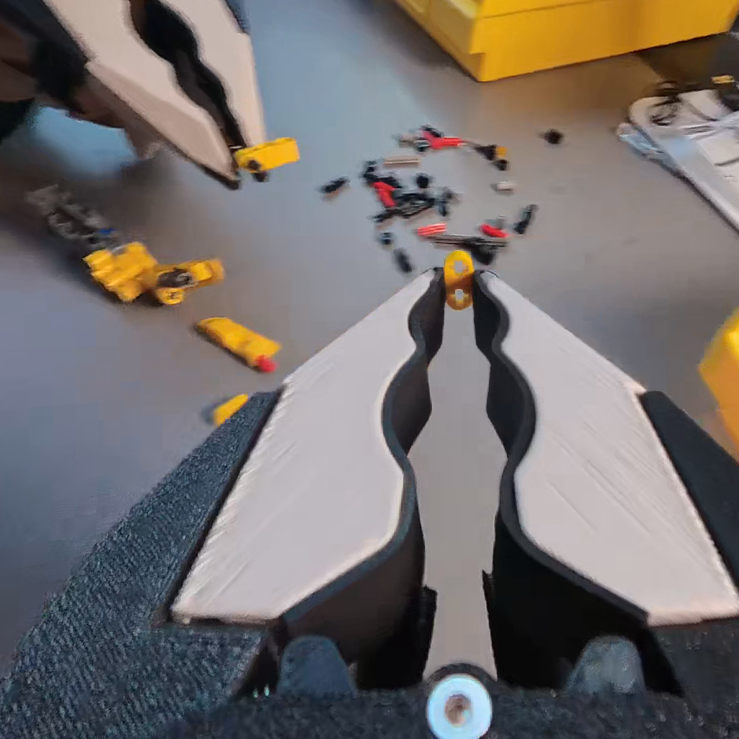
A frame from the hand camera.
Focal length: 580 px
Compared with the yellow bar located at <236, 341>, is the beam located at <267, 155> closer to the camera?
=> yes
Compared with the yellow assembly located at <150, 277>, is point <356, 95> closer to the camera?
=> no
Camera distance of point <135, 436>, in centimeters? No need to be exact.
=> ~25 centimeters
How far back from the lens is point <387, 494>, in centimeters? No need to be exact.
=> ~8 centimeters
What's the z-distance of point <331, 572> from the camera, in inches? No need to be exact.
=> ~3 inches
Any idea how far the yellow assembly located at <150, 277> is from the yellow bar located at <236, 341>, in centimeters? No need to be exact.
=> ~5 centimeters
